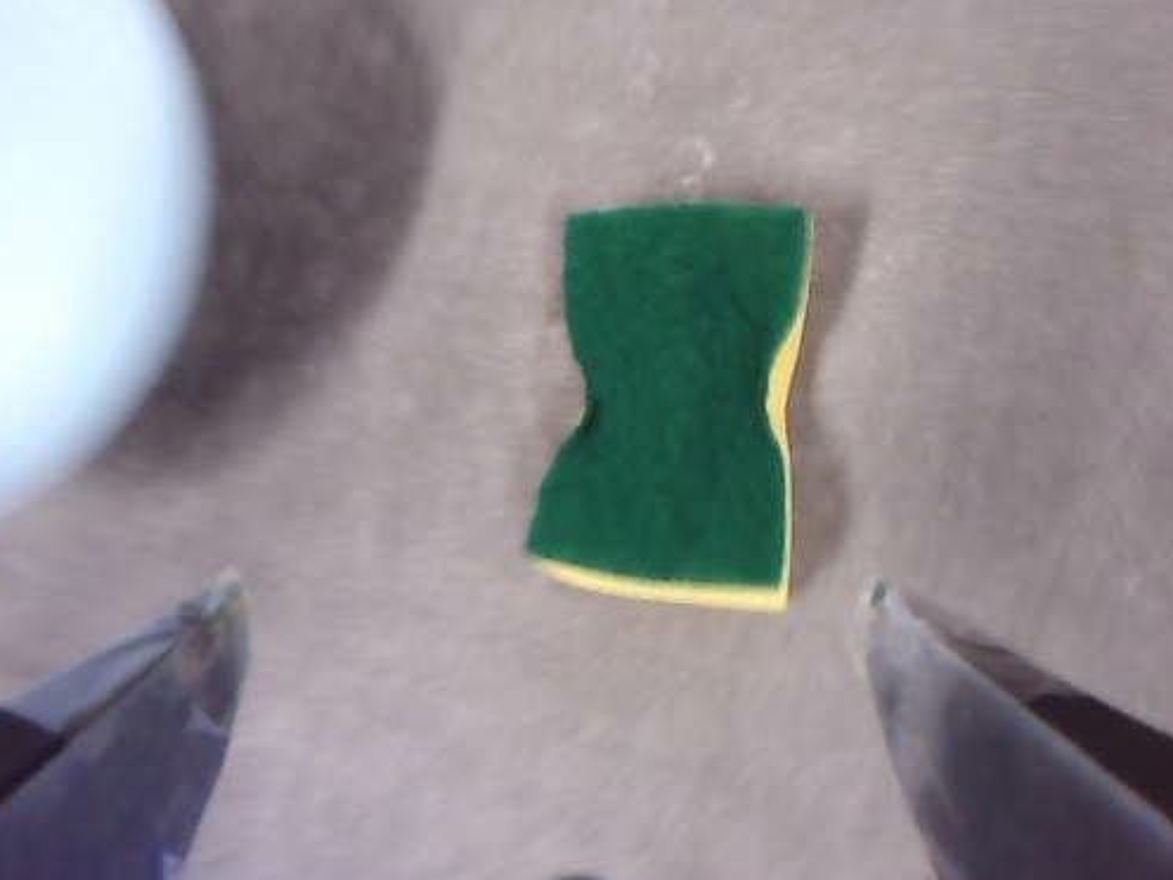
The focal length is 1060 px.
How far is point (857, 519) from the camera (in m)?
0.279
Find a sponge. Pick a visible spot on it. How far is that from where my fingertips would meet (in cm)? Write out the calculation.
Where the fingertips would meet: pixel (568, 660), depth ≈ 12.3 cm
Sponge: pixel (665, 502), depth ≈ 26.3 cm
Ahead = object depth − fingertip depth = 26.3 − 12.3 = 14.0 cm
Right of the fingertips ≈ 2.5 cm
Down from the fingertips ≈ -0.5 cm
Distance = √(ahead² + right² + down²) = √(14.0² + 2.5² + (-0.5)²) = 14.2 cm
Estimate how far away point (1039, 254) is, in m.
0.279
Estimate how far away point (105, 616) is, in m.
0.353
